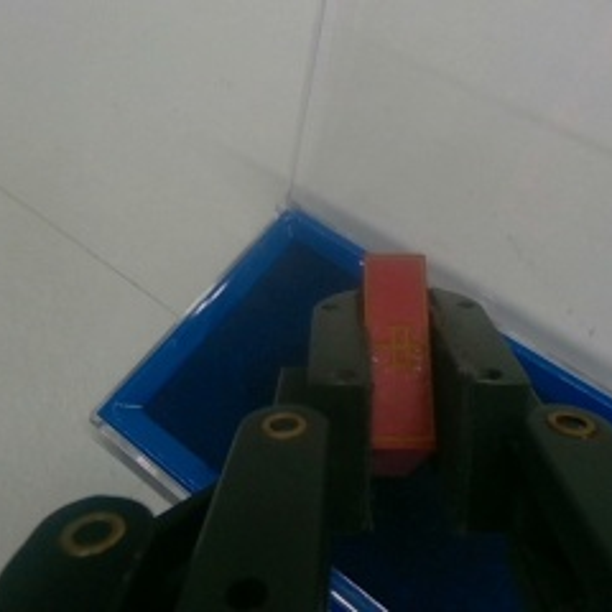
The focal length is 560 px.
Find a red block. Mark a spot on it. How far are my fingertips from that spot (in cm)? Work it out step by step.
Where the fingertips would meet: at (387, 337), depth ≈ 11.2 cm
Red block: at (393, 274), depth ≈ 10.3 cm
Ahead = object depth - fingertip depth = 10.3 - 11.2 = -0.9 cm
Right of the fingertips ≈ 0.1 cm
Down from the fingertips ≈ -1.2 cm
Total distance = √(ahead² + right² + down²) = √((-0.9)² + 0.1² + (-1.2)²) = 1.5 cm
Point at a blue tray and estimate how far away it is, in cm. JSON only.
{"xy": [416, 567], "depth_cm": 12.9}
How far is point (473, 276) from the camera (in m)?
0.180
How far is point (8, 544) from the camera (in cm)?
14.7
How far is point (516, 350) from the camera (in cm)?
14.8
